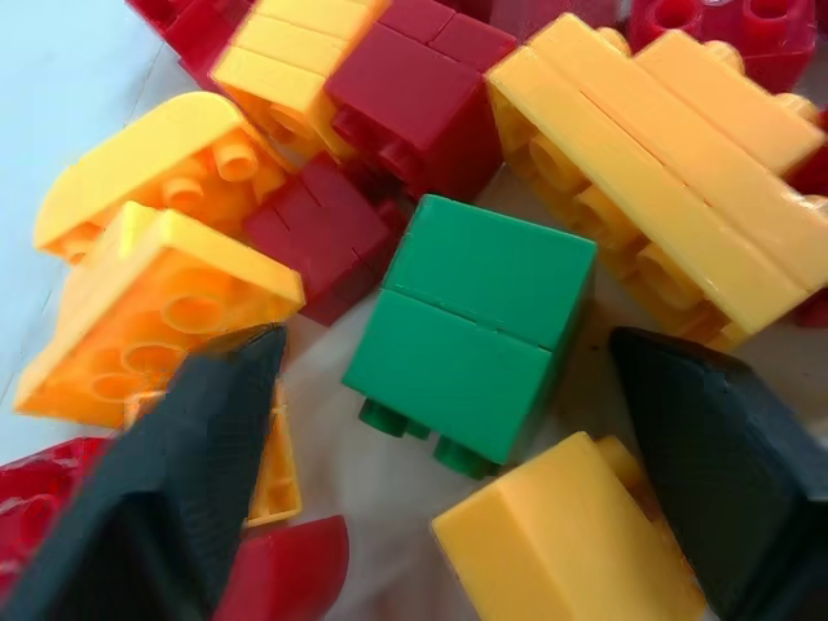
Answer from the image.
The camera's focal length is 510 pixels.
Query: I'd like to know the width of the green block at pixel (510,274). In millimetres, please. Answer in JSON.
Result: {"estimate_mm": 18}
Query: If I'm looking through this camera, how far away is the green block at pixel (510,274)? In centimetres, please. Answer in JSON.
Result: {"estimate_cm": 8.4}
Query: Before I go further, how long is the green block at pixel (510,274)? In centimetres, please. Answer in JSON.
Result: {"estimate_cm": 3.2}
